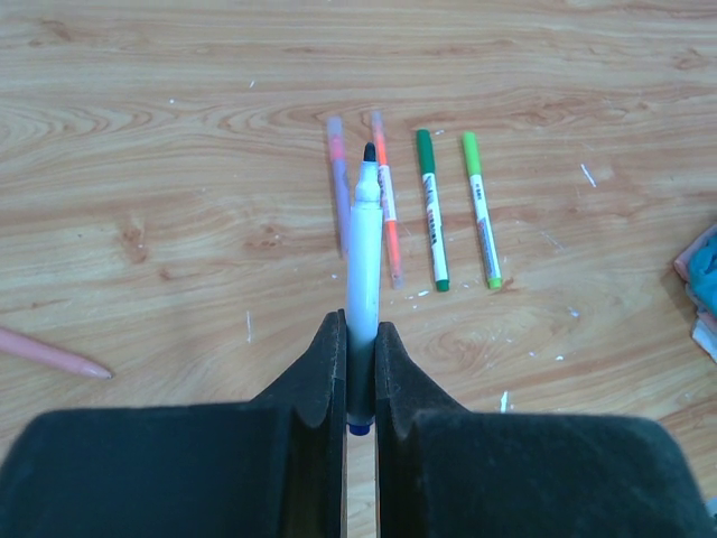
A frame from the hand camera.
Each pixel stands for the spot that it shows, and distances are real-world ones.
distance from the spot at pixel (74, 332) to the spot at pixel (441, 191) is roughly 28.8 centimeters
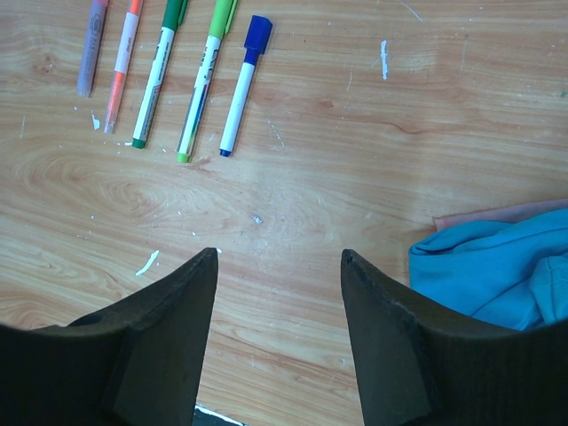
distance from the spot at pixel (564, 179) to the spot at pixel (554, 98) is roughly 4.9 centimeters
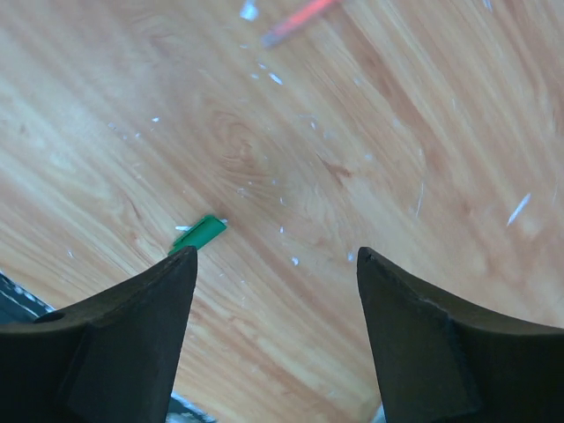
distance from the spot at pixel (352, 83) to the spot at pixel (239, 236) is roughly 12.8 centimeters
